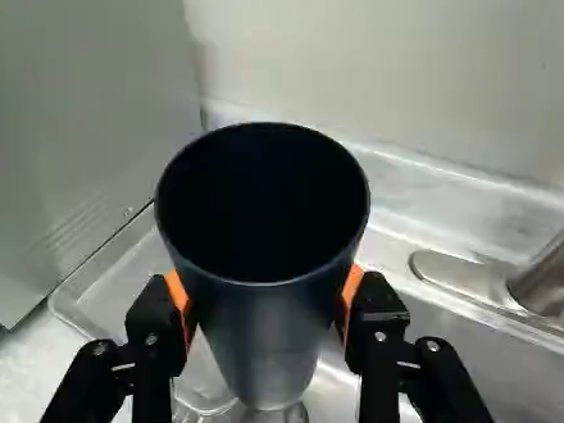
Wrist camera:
**Pick the farther one: the surface at (215,201) or the surface at (212,17).**
surface at (212,17)

**Let me know the depth of the surface at (474,315). Give it in inches. Just the number.**
14.4

**The surface at (74,210) is how far from the camera? Give it in inches. Just the number.**
12.2

**I want to know how far the surface at (36,67) is from the camera. Give it in inches. Just the number.**
9.1

